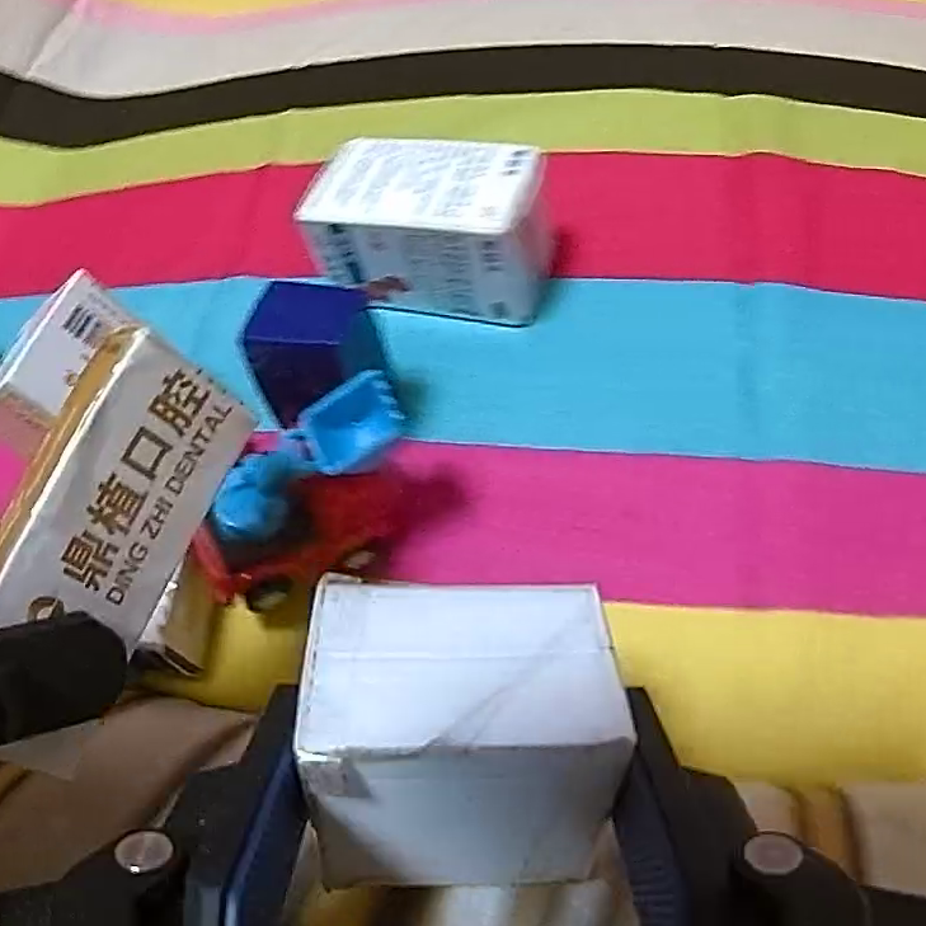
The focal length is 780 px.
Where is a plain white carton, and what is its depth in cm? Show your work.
Position in the image: (460, 729)
Edge pixels: (294, 736), (634, 736)
Apparent span = 634 - 294 = 340 px
True span: about 4.2 cm
Depth = focal length * true span / apparent span = 780 * 4.2 / 340 = 9.6 cm
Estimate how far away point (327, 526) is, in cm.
18.1
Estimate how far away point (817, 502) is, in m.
0.188
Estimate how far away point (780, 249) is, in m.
0.229
